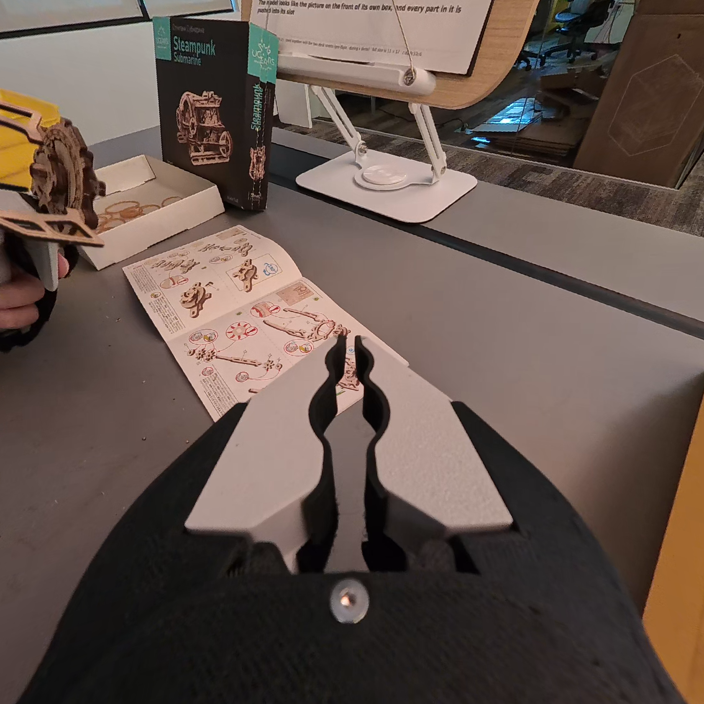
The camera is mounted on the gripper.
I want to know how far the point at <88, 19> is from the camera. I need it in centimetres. Around 220.0 cm.
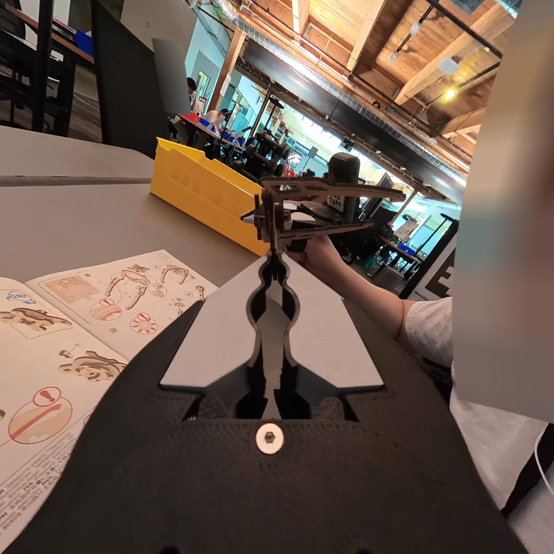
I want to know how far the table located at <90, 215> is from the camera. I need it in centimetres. Around 30.0 cm.
